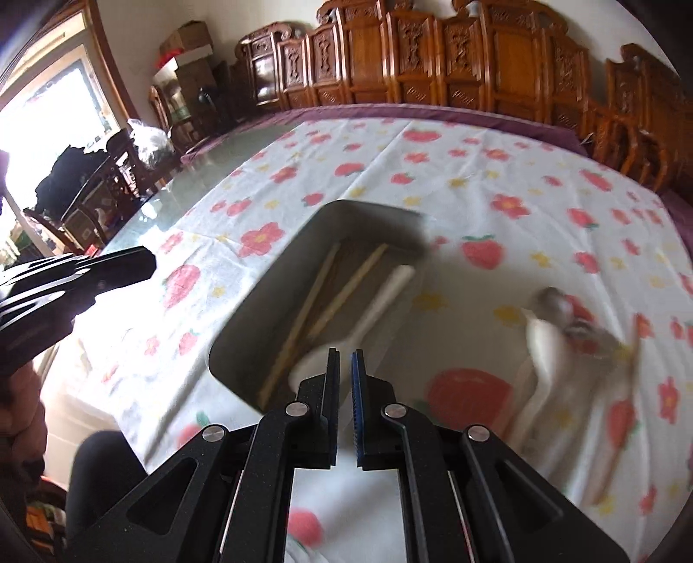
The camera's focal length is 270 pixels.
Measure how far point (276, 268) and point (558, 375) are from each other. I need it in cm. Leave out the unit.
25.5
Measure how far point (244, 407) and point (506, 183) are from each other. I need it in cm. Leave out the unit.
43.8
Measure how far point (524, 330) and point (309, 485) are from each other. I need it in cm. Leave out the unit.
21.8
I'd like the distance from the camera to point (244, 407). I need it in cm. Leave out the unit.
20.7
Quick one: point (506, 183) or point (524, 330), which is farther out from the camera?
point (506, 183)
Answer this for the image: point (501, 338) closer to the camera than point (309, 485)?
No
Compute the depth of point (276, 268) in camera coordinates. I need it in cm. Leave out the unit.
23.0
